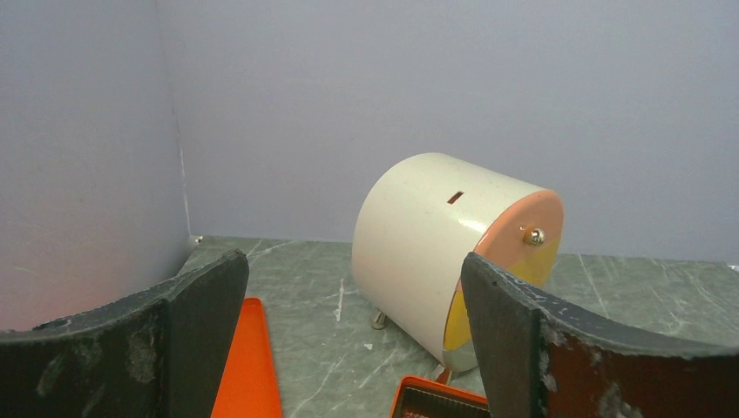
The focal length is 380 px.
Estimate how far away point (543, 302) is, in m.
0.092
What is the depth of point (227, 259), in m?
0.129
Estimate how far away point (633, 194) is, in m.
0.741
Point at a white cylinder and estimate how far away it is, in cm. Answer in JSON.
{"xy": [444, 209], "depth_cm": 40.8}
